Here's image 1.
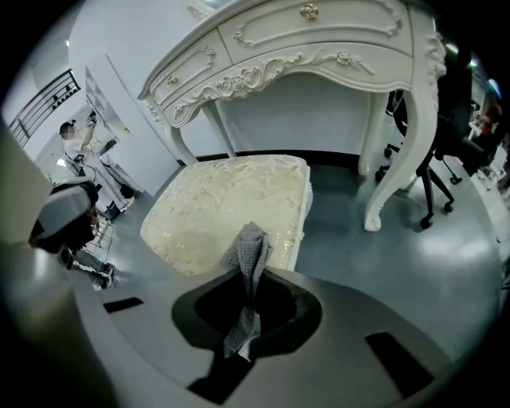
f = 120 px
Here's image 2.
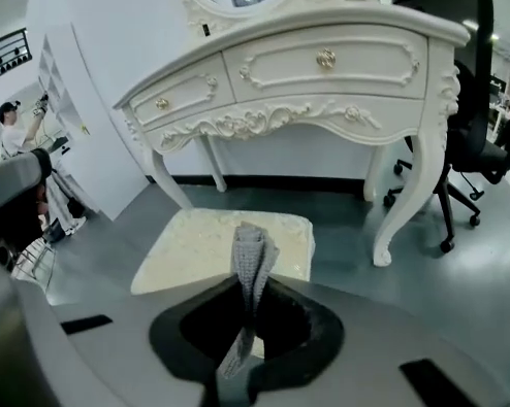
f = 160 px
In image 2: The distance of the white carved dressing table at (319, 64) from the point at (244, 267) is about 32.6 centimeters.
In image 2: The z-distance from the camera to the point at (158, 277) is 26.4 centimeters.
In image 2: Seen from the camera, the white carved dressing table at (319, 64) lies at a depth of 20.3 centimeters.
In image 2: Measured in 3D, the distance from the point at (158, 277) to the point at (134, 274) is 88.2 centimeters.
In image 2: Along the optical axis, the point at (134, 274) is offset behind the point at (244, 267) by 73.2 centimeters.
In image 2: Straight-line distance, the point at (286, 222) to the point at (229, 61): 35.7 centimeters.
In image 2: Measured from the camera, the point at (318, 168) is 82.7 centimeters away.
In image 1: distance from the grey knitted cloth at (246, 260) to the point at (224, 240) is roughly 5.8 centimeters
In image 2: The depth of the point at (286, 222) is 29.3 centimeters.
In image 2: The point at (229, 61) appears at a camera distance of 25.2 centimeters.
